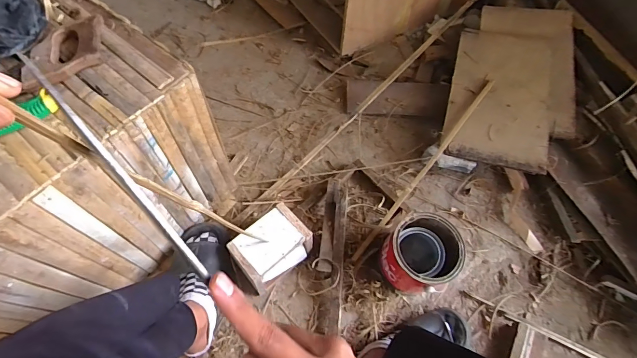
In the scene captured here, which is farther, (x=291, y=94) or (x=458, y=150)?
(x=291, y=94)

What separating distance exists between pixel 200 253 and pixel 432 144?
0.652 metres

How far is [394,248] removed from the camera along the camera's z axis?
0.733 m

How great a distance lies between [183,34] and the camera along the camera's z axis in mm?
1261

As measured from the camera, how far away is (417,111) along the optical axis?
1.081 m

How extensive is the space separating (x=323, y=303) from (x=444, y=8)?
1080mm

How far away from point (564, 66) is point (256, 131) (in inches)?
35.05

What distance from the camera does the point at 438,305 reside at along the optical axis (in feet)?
2.787

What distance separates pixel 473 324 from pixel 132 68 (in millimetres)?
875

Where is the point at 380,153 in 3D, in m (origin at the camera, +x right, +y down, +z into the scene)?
(0.183, -0.074, 1.032)

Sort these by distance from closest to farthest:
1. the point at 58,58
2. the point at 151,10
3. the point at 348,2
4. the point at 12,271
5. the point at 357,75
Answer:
the point at 12,271
the point at 58,58
the point at 348,2
the point at 357,75
the point at 151,10

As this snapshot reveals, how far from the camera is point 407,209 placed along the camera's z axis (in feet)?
3.020

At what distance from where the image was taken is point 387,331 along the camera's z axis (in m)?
0.805

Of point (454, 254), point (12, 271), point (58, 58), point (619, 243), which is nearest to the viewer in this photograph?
point (12, 271)

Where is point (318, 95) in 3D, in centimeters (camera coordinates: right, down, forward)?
(0.1, -26.9, 114.0)

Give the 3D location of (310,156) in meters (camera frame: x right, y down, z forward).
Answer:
(-0.022, -0.065, 0.995)

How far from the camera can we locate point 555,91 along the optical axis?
1.004 meters

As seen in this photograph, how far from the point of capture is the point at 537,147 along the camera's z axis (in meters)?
0.914

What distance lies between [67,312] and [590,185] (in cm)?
111.6

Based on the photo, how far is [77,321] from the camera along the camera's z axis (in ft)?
1.227

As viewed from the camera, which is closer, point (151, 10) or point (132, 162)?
point (132, 162)

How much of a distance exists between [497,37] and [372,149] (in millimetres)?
500

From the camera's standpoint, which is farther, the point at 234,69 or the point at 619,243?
the point at 234,69
